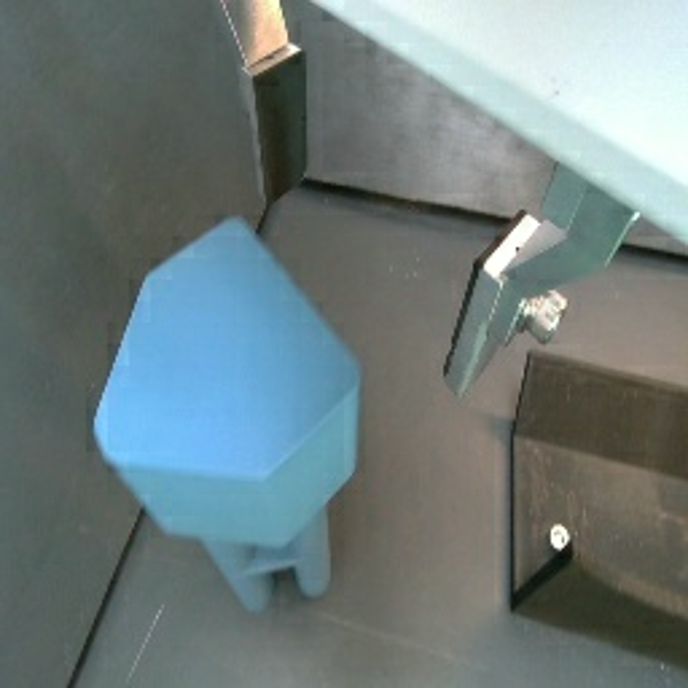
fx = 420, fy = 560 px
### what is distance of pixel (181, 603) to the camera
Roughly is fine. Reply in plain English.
The distance between the lens and pixel (181, 603) is 22 centimeters.

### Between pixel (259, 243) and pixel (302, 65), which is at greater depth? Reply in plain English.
Between pixel (259, 243) and pixel (302, 65), the greater distance from the camera belongs to pixel (302, 65).

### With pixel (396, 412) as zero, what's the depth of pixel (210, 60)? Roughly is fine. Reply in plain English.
The front-to-back separation from pixel (396, 412) back to pixel (210, 60) is 7 centimeters.

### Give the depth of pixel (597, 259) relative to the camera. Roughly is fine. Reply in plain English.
The distance from the camera to pixel (597, 259) is 9 centimeters.

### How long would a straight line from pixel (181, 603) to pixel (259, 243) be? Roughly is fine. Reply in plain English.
The real-world distance between pixel (181, 603) and pixel (259, 243) is approximately 17 centimeters.

